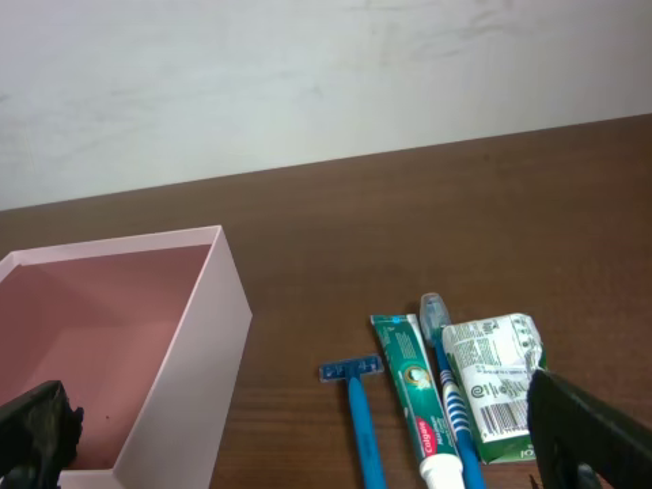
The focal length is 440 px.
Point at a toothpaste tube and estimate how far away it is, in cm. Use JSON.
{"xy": [440, 467], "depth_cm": 21.9}
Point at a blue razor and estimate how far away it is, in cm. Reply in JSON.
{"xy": [347, 371], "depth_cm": 29.6}
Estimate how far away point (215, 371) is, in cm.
28.5
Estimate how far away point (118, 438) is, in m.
0.302
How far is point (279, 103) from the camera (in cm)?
58.6
